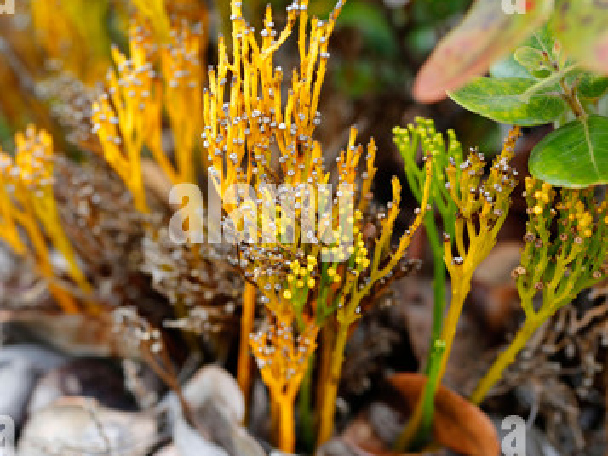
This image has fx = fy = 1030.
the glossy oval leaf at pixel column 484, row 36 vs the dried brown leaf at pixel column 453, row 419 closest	the glossy oval leaf
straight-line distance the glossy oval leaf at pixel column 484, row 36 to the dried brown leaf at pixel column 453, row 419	163 mm
